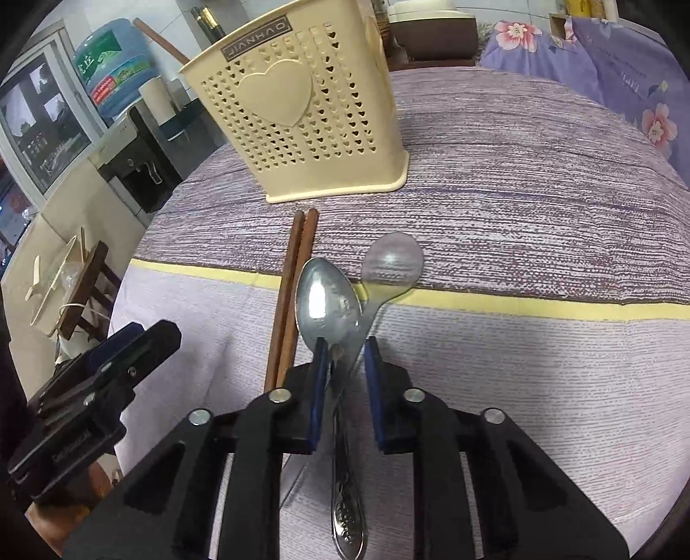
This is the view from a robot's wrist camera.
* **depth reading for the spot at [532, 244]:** 13.1 centimeters
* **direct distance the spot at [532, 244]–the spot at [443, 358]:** 9.0 centimeters
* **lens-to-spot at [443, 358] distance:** 11.5 centimeters
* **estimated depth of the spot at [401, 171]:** 19.4 centimeters
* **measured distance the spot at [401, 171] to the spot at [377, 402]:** 17.4 centimeters
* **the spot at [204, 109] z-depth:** 69.3 centimeters
